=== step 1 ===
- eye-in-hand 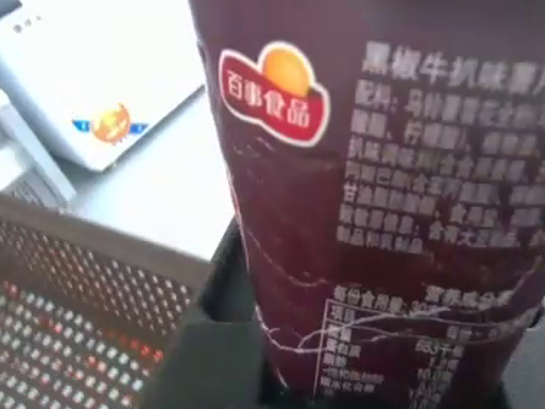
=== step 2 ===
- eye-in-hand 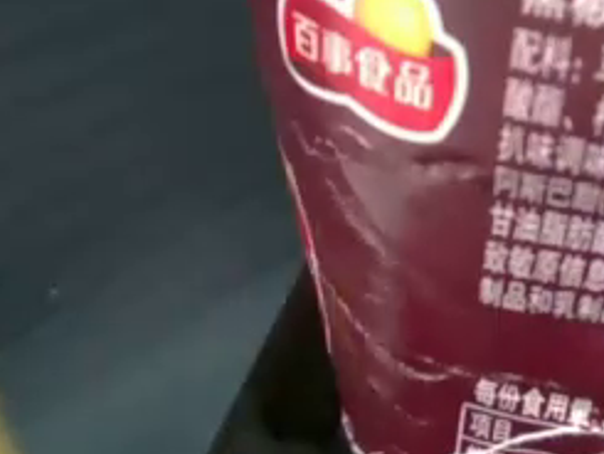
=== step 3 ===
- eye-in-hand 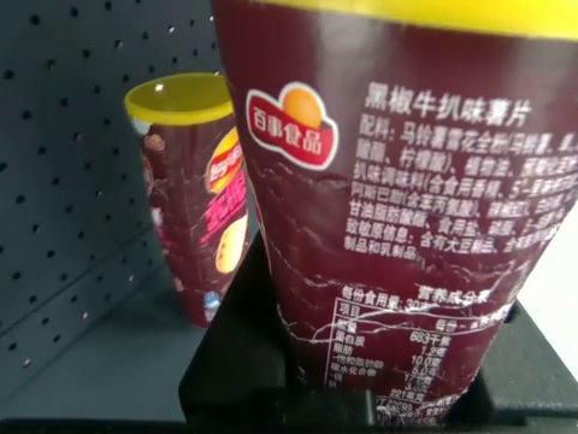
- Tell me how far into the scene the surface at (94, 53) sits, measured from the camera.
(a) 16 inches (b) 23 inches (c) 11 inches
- c
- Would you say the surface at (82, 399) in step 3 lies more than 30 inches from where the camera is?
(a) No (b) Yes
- a
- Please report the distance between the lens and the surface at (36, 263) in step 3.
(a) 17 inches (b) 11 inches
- b
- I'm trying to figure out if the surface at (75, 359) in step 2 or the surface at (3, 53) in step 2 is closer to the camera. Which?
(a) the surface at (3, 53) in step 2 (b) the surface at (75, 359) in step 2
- a
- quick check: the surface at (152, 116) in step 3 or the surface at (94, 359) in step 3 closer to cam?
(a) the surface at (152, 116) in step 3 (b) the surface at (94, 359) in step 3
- a
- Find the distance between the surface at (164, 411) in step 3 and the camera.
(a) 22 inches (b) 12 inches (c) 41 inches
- b
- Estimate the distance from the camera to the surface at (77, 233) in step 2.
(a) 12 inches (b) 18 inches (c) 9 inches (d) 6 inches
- b
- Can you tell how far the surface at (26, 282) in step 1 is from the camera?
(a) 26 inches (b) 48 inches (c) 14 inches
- c
